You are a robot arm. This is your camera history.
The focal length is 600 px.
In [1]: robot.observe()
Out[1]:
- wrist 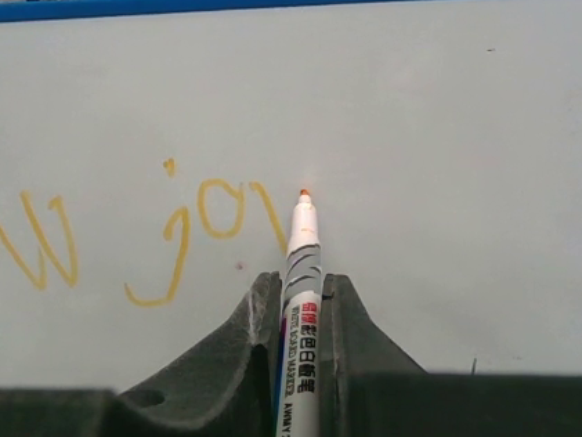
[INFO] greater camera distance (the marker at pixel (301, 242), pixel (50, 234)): Pixel (50, 234)
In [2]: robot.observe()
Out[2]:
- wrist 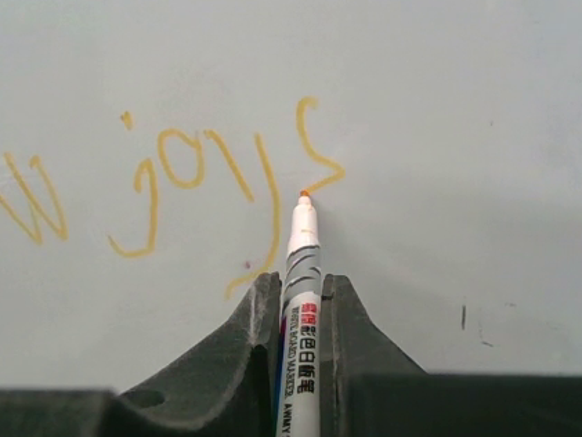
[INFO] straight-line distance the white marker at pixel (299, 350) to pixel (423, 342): 0.124 m
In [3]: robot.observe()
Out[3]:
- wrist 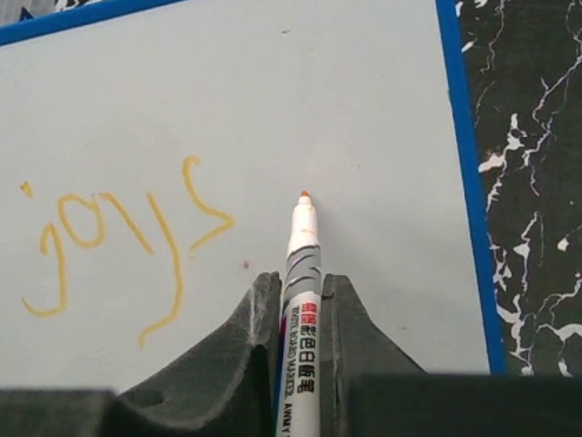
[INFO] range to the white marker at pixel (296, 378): 0.104 m
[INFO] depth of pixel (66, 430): 0.033 m
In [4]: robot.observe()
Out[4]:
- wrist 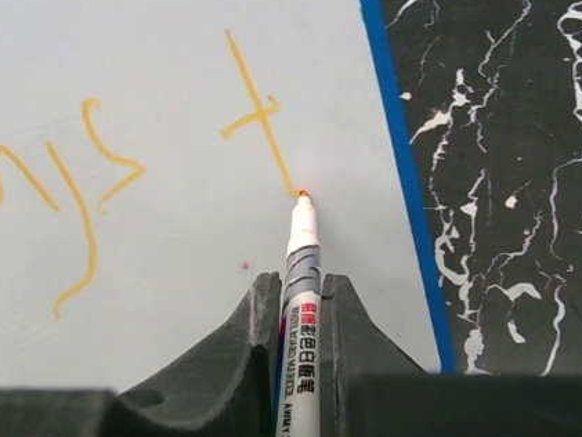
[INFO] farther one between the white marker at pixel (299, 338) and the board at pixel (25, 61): The board
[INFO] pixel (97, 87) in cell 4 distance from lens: 0.195 m
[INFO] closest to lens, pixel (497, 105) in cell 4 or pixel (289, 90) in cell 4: Pixel (289, 90) in cell 4
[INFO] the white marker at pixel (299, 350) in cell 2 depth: 0.107 m
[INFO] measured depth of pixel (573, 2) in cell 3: 0.382 m
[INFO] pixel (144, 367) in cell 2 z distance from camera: 0.260 m
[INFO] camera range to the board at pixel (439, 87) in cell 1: 0.191 m
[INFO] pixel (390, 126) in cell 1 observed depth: 0.196 m
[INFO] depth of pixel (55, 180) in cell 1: 0.209 m
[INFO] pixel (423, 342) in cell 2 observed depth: 0.219 m
